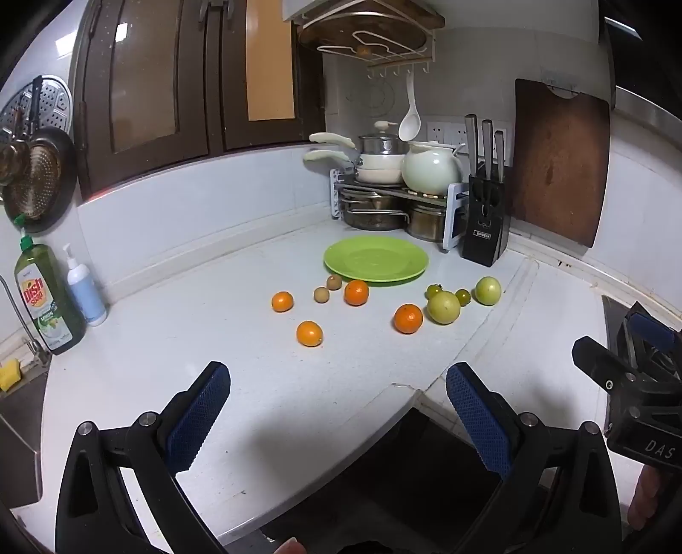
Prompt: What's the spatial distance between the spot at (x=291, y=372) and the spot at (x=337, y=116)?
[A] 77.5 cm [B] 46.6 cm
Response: [A]

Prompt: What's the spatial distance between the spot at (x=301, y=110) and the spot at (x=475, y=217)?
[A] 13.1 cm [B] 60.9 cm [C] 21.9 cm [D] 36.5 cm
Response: [B]

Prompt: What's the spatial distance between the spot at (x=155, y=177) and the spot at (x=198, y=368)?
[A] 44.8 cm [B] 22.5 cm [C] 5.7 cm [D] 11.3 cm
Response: [A]

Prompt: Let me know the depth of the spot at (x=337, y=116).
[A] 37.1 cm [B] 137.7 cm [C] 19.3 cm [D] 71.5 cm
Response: [D]

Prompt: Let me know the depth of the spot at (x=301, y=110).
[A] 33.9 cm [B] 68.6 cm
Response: [B]

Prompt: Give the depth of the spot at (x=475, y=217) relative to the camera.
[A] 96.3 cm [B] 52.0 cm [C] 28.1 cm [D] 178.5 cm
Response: [B]

